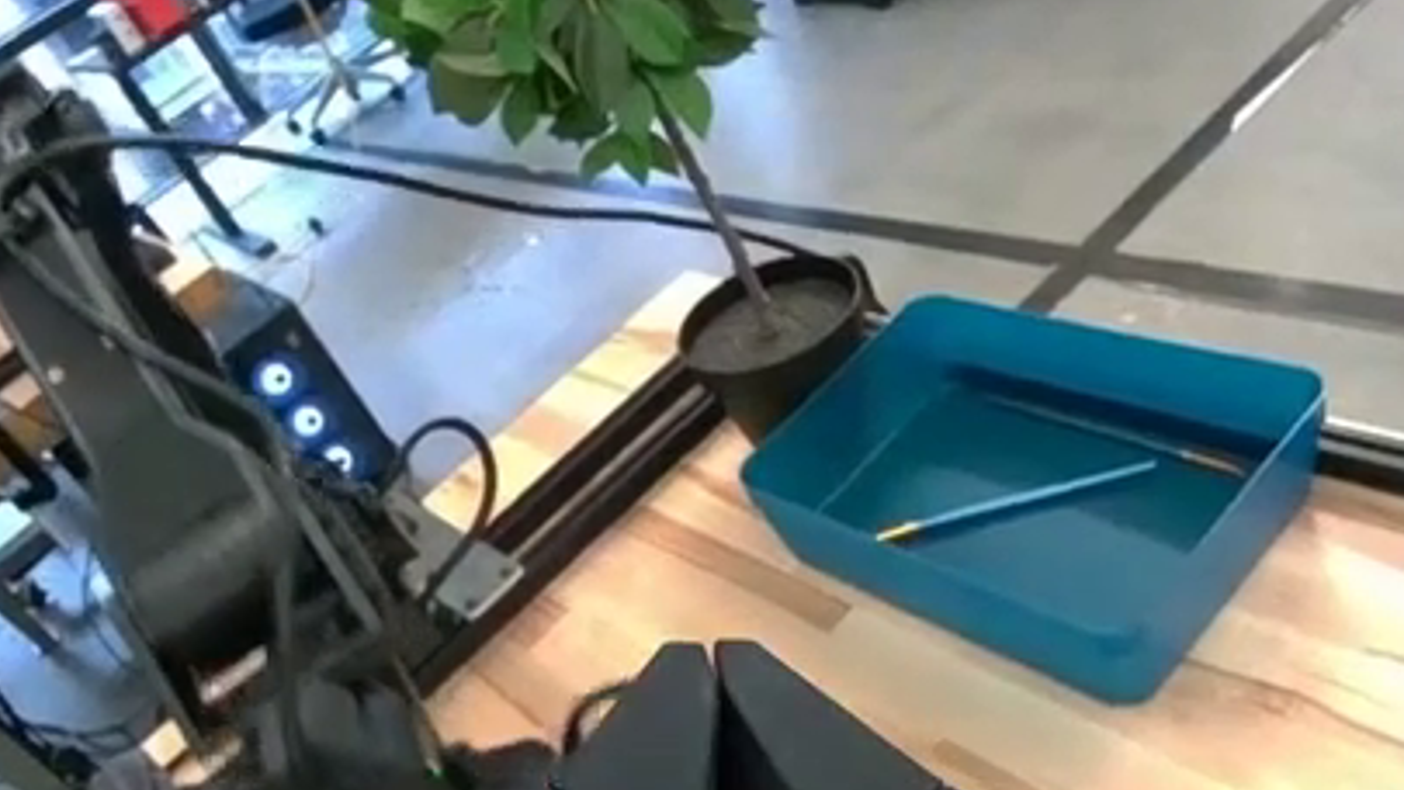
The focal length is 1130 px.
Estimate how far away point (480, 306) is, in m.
3.147
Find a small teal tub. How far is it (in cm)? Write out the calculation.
Position in the image: (993, 403)
Opposite edges: (844, 372), (1255, 557)
Size in the image = √((1255 − 844)² + (557 − 372)²) = 451 px
True size ≈ 25.6 cm
Depth = focal length × true size ÷ size in the image = 1130 × 25.6 ÷ 451 = 64.1 cm
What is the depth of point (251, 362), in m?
2.296
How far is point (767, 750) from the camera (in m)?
0.081
